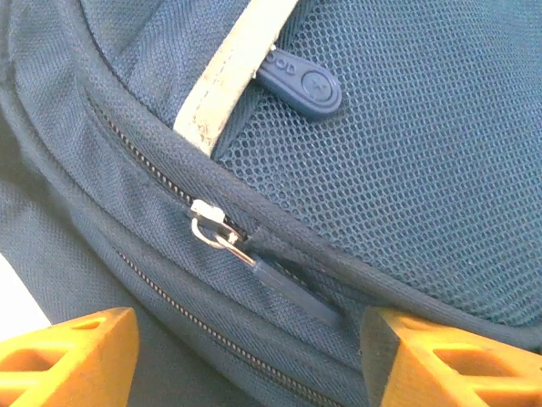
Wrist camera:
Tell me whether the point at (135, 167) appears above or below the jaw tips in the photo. Above.
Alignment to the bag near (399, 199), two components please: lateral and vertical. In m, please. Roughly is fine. 0.04 m to the right, 0.03 m up.
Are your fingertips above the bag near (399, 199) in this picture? No.
